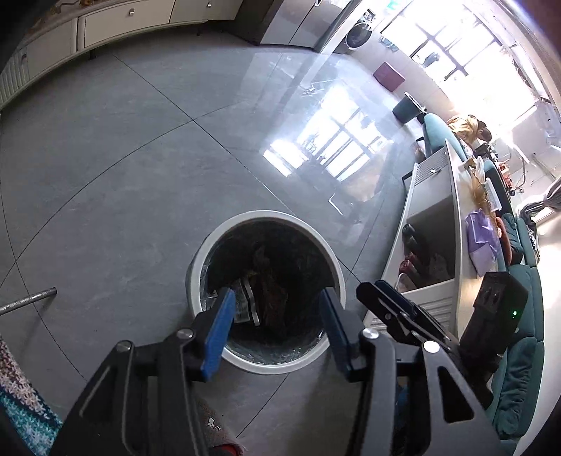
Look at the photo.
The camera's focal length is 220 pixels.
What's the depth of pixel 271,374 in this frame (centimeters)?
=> Pixel 271,374 sits about 24.7cm away.
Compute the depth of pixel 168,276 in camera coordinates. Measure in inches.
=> Estimated at 18.7in.
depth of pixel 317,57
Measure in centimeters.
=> It's roughly 161.4cm from the lens.
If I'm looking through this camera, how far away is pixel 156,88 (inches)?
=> Close to 25.7in.
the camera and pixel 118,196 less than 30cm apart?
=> No.
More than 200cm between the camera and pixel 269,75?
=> No.
